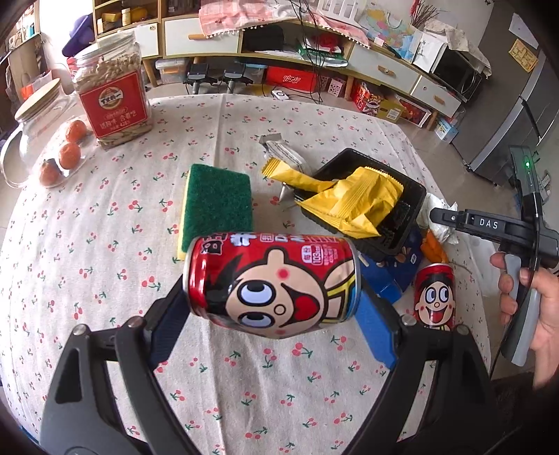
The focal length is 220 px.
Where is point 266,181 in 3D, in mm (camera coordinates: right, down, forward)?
(-5, -45, 244)

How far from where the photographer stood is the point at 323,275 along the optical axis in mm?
95

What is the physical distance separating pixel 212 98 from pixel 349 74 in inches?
38.74

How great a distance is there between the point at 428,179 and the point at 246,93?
0.923 m

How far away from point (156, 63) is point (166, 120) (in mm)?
923

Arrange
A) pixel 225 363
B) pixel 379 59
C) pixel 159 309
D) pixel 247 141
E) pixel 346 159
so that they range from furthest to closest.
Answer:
pixel 379 59
pixel 247 141
pixel 346 159
pixel 225 363
pixel 159 309

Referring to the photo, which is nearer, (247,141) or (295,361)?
(295,361)

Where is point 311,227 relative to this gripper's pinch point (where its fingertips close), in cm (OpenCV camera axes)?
(4.3, -2.7, 9.3)

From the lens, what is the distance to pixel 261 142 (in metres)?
0.233

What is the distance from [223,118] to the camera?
11.22 inches

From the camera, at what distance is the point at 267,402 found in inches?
5.11

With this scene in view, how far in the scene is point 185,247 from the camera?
14.6 cm

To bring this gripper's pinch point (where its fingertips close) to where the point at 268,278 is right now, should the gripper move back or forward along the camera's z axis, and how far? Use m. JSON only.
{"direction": "back", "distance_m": 0.037}

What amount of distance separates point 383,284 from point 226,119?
292 mm

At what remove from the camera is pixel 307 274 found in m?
0.095

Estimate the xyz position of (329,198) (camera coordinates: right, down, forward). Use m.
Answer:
(0.053, -0.019, 0.188)

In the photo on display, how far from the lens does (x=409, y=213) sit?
0.197 metres

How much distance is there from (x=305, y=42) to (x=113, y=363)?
1.279 metres

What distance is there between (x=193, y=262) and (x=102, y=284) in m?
0.138

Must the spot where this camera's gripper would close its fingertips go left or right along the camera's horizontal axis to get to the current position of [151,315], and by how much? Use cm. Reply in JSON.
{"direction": "left", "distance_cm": 4.9}

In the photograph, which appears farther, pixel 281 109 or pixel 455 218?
pixel 281 109

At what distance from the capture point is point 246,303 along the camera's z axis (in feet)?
0.298

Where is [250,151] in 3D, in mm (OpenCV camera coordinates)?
(-26, -87, 264)

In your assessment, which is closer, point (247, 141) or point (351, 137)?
point (247, 141)

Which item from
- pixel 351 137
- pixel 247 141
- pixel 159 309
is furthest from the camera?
pixel 351 137

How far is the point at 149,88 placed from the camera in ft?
2.898

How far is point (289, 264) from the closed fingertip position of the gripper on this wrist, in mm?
38
